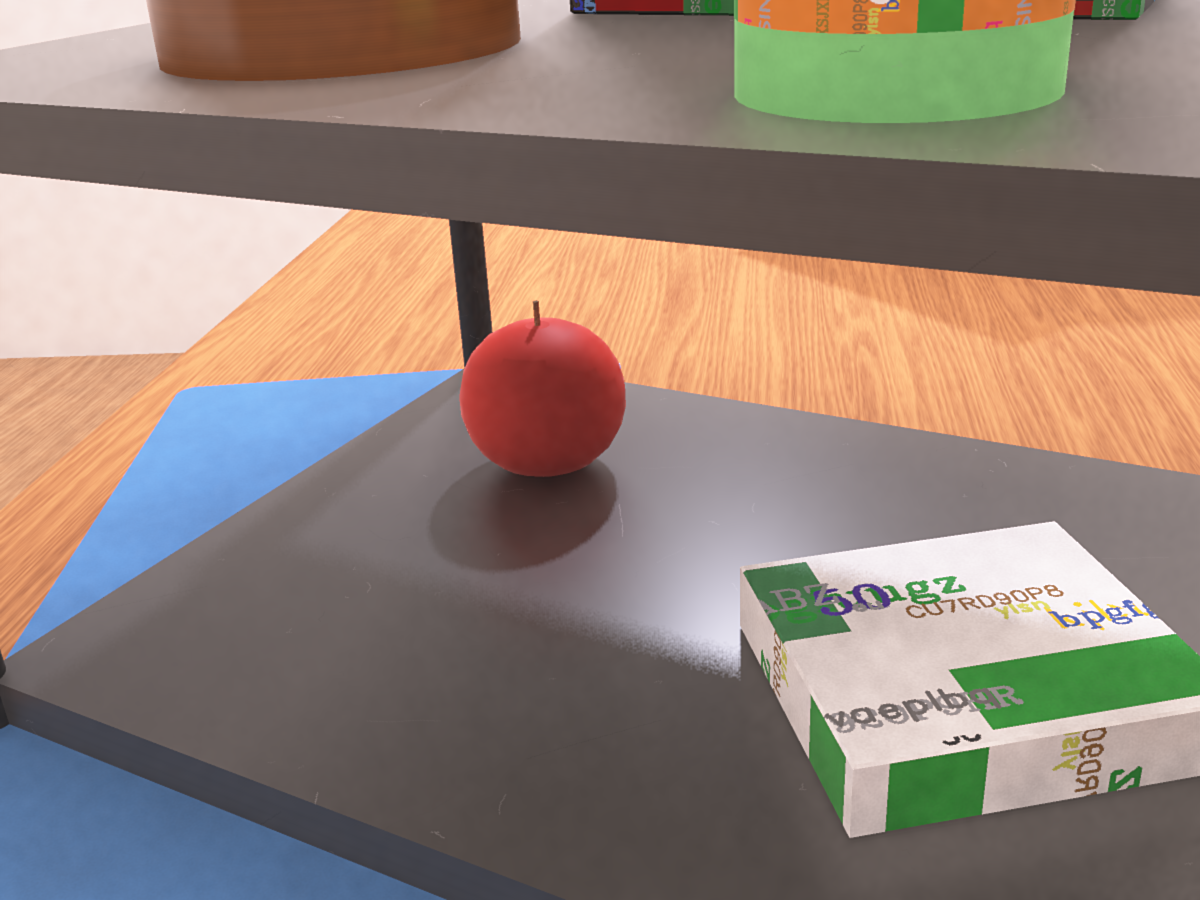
The distance from the camera to the box near x=971, y=675 is thirty-four centimetres.
The scene depth at the spot at x=822, y=152 is twenty centimetres.
The distance between the lens and the spot at x=1114, y=782 is thirty-three centimetres.
Of the spot at x=30, y=728 and the spot at x=350, y=436, the one farther from the camera is the spot at x=350, y=436.
The estimated depth of the spot at x=1048, y=687 from the camera is thirty-four centimetres.
The camera is separated from the spot at x=840, y=721 by thirty-three centimetres.
